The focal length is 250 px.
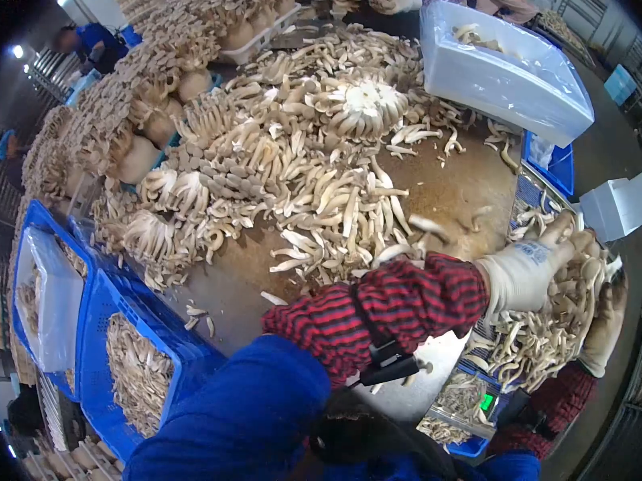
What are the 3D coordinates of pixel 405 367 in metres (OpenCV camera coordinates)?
(0.095, 0.145, 0.243)

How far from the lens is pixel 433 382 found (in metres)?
0.397

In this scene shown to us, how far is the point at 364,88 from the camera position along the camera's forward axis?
0.437 m

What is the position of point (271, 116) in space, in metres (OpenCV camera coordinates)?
(-0.106, -0.260, 0.464)

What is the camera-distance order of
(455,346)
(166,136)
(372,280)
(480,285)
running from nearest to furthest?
(480,285)
(372,280)
(455,346)
(166,136)

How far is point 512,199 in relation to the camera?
1.514 feet

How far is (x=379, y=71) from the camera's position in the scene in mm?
542

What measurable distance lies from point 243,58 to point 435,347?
3.616 feet

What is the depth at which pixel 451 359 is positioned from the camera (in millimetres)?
400

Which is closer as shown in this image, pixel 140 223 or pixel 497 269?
pixel 497 269

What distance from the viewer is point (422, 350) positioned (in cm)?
41.8

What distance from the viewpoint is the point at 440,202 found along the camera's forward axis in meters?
0.487

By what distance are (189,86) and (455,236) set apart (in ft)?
2.585

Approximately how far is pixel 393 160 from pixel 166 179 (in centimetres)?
52.4

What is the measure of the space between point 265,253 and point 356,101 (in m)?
0.368

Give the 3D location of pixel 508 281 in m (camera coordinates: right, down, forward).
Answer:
(0.175, 0.037, 0.181)

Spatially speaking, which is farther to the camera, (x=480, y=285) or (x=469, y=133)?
(x=469, y=133)

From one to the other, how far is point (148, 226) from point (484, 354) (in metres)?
0.909

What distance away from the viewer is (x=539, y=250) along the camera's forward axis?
0.183 m

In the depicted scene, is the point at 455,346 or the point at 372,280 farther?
the point at 455,346

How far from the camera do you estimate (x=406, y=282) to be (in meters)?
0.221

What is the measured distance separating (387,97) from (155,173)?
548 mm

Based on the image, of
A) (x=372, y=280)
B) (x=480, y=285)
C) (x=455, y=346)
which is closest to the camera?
(x=480, y=285)
